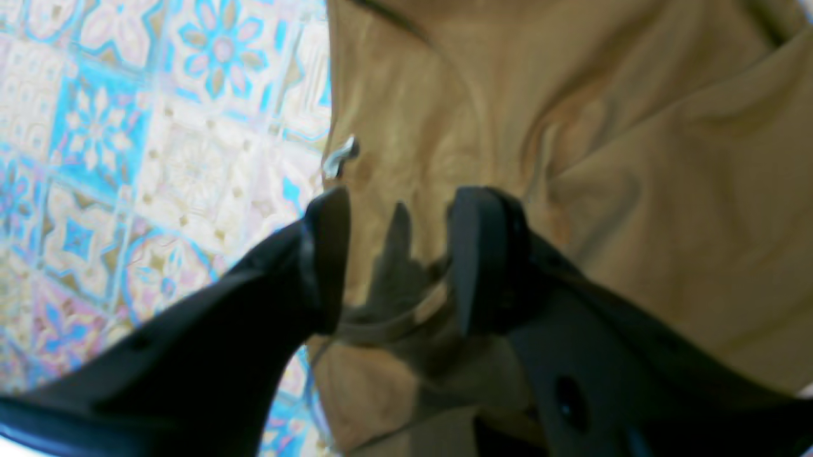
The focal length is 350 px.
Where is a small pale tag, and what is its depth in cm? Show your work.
Pixel: (339, 156)
Edges: (324, 177), (355, 140)
Apparent size = sqrt((355 - 324)^2 + (177 - 140)^2) = 48 px
Physical size ≈ 3.1 cm
Depth = focal length * physical size / apparent size = 350 * 3.1 / 48 = 22.6 cm
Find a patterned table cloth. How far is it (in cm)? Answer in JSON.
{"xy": [95, 127], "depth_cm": 26.2}
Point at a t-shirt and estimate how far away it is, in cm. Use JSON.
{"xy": [572, 158], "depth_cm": 19.6}
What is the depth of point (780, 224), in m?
0.180
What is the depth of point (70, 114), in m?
0.266
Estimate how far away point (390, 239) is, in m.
0.221
